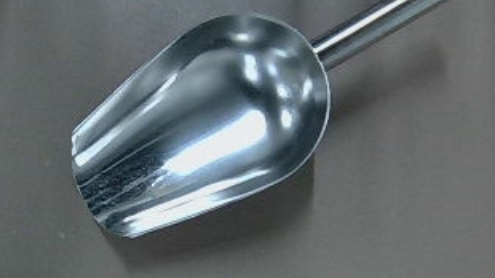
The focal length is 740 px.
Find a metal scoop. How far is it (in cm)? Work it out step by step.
Pixel: (224, 112)
Opposite edges: (244, 15), (312, 150)
Apparent size = √((312 - 244)² + (150 - 15)²) = 151 px
True size ≈ 8.2 cm
Distance = focal length × true size / apparent size = 740 × 8.2 / 151 = 40.2 cm
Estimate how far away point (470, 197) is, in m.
0.424
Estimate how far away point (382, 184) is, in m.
0.425
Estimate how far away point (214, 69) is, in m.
0.404
